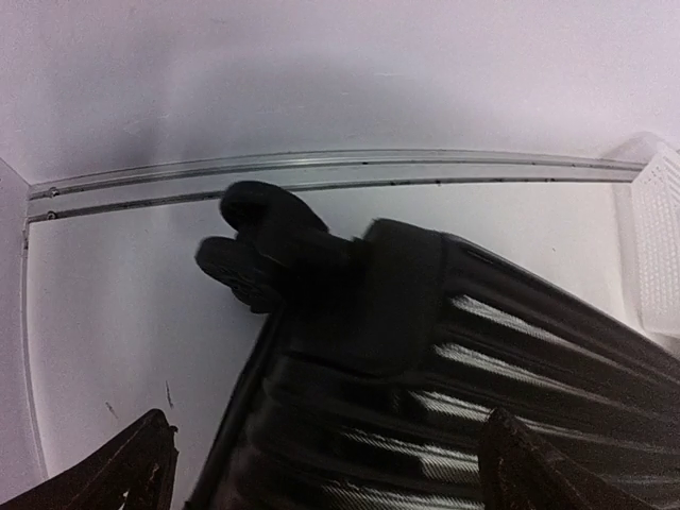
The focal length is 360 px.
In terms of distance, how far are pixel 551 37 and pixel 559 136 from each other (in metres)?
0.241

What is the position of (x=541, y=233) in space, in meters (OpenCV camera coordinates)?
(0.277, -0.022, 0.426)

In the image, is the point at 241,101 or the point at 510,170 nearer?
the point at 241,101

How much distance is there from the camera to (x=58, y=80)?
0.200 meters

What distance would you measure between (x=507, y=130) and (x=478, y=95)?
102mm

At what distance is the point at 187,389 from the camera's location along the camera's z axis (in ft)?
0.976

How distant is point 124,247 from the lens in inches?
12.54

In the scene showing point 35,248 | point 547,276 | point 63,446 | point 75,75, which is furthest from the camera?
point 547,276

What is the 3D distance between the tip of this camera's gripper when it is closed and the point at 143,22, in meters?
0.250

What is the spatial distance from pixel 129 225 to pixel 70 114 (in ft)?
0.418

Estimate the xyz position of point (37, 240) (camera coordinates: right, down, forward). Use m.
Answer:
(-0.311, -0.010, 0.298)

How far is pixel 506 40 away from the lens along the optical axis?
249mm

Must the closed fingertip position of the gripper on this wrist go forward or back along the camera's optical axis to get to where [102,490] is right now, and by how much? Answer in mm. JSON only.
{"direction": "back", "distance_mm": 38}

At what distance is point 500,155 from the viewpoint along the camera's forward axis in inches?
18.21

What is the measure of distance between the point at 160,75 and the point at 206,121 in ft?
0.266

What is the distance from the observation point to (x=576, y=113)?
0.378 metres

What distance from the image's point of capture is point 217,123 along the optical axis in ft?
1.046

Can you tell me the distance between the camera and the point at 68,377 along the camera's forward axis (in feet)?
0.894

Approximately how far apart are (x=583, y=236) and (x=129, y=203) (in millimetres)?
590

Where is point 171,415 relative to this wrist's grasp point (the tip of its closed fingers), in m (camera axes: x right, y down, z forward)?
(-0.145, 0.099, 0.194)

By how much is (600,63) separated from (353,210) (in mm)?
318

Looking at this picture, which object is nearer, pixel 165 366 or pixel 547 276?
pixel 165 366

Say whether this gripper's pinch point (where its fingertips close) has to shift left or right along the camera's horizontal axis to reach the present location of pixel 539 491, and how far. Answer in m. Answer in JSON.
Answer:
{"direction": "right", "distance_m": 0.049}

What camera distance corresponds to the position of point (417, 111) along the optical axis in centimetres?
35.7

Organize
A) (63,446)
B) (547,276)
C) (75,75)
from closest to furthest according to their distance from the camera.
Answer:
1. (75,75)
2. (63,446)
3. (547,276)

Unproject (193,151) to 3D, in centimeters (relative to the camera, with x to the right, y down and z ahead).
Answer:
(-14.2, -10.2, 34.9)
